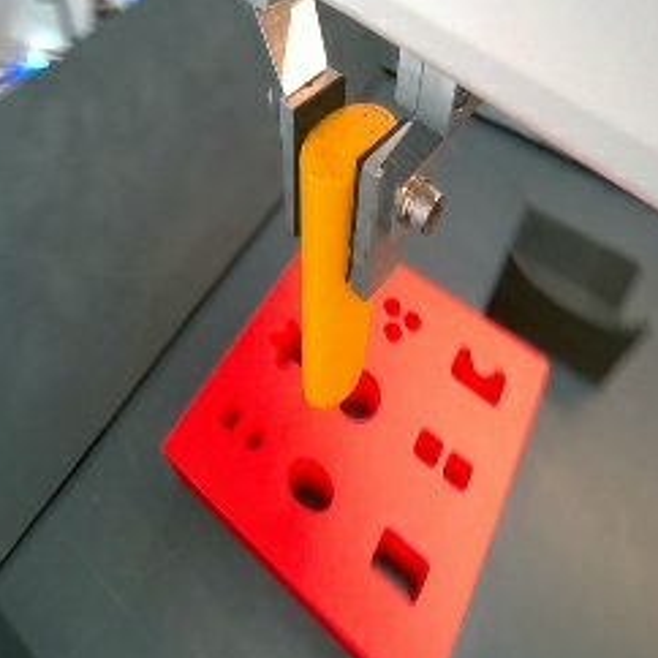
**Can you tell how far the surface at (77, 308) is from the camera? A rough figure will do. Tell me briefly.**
14 inches or so.

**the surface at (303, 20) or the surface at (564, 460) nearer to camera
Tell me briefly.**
the surface at (303, 20)

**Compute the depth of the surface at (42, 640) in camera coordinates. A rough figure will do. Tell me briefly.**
12 inches or so.

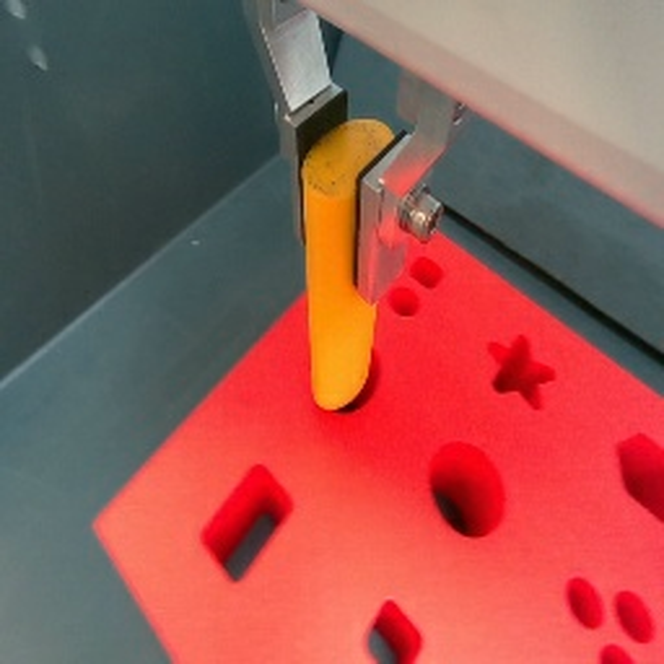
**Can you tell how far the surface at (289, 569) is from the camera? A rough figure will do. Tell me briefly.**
7 inches or so.

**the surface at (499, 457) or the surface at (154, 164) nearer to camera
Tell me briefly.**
the surface at (499, 457)

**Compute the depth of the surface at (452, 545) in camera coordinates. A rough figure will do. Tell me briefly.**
7 inches or so.

